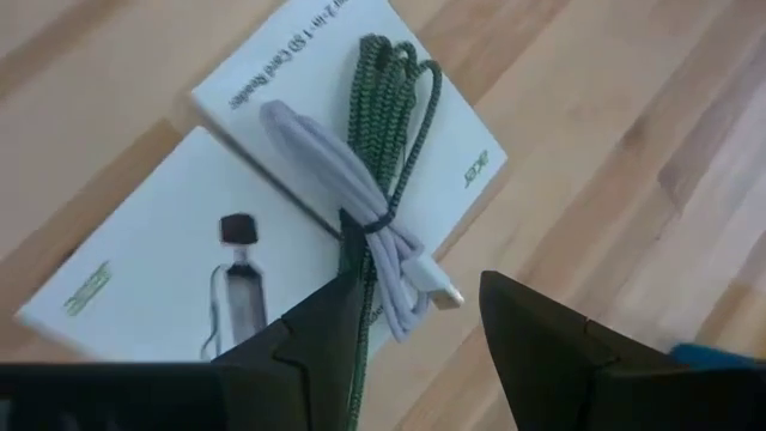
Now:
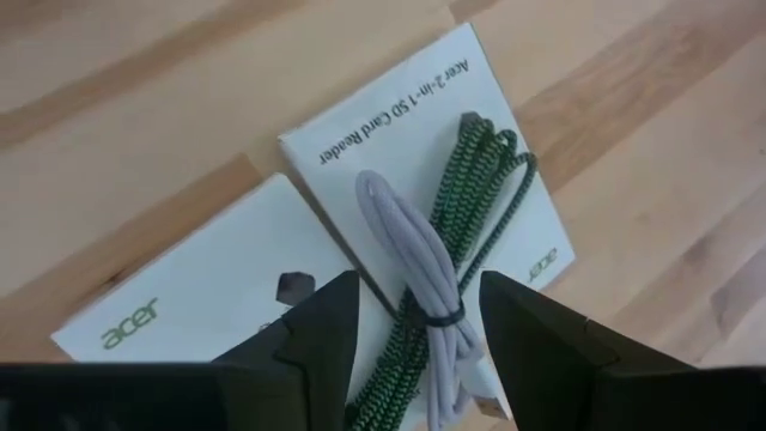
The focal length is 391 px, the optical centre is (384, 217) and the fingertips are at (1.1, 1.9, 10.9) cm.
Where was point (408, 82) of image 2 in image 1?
[299, 16]
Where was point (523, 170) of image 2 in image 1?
[430, 79]
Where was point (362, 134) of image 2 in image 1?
[265, 75]
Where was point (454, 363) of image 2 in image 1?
[398, 265]
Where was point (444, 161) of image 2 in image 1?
[349, 82]
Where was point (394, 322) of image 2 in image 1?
[340, 244]
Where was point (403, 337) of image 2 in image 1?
[349, 254]
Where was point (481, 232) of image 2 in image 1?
[405, 146]
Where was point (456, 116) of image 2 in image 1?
[355, 42]
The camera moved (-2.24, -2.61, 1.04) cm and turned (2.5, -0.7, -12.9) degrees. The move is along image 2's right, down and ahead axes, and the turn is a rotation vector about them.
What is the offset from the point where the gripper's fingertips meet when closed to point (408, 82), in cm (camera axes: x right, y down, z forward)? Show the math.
Match in image 1: (299, 16)
Lens distortion: small
Without the rotation = (299, 16) rotated by (-2.5, 0.7, 12.9) degrees = (350, 24)
Disparity in x = 350 - 408 = -58 px
Pixels from centre = 350 - 384 = -34 px
Depth = (focal length * move right - pixels from centre * move ahead) / disparity = (391 * (-2.24) - (-34) * 1.04) / (-58) = (-875.84 - (-35.36)) / (-58) = -840.48 / (-58) = 14.5 cm
Right of the camera = (x - centre x) * depth / focal length = (408 - 384) * 14.5 / 391 = 0.9 cm
Down from the camera = (y - centre y) * depth / focal length = (82 - 217) * 14.5 / 391 = -5.0 cm
Offset = (right, down, depth) - fingertips = (0.9, -5.0, 14.5) - (1.1, 1.9, 10.9) = (-0.2, -6.9, 3.6) cm
Between the fingers? no
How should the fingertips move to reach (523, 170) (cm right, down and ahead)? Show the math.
Match in image 1: (430, 79)
Lens distortion: small
Without the rotation = (430, 79) rotated by (-2.5, 0.7, 12.9) degrees = (462, 112)
Disparity in x = 462 - 523 = -61 px
Pixels from centre = 462 - 384 = 78 px
Depth = (focal length * move right - pixels from centre * move ahead) / disparity = (391 * (-2.24) - 78 * 1.04) / (-61) = (-875.84 - 81.12) / (-61) = -956.96 / (-61) = 15.7 cm
Right of the camera = (x - centre x) * depth / focal length = (523 - 384) * 15.7 / 391 = 5.6 cm
Down from the camera = (y - centre y) * depth / focal length = (170 - 217) * 15.7 / 391 = -1.9 cm
Offset = (right, down, depth) - fingertips = (5.6, -1.9, 15.7) - (1.1, 1.9, 10.9) = (4.5, -3.8, 4.8) cm
Between the fingers? no
